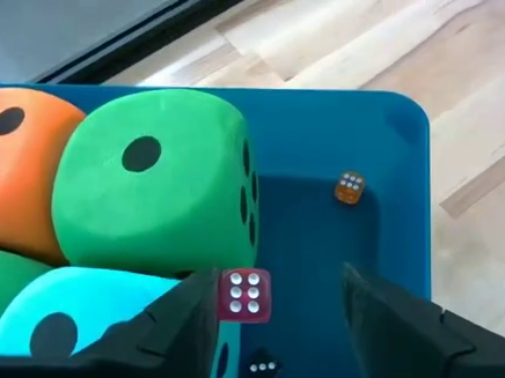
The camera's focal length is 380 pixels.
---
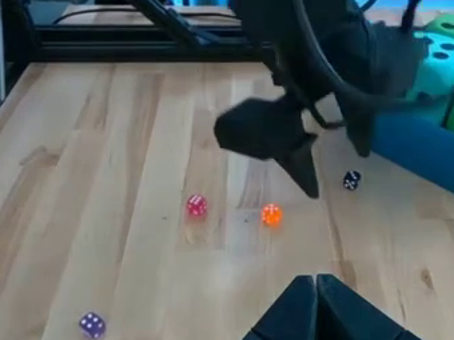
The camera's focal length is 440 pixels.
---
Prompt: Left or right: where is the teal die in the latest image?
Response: right

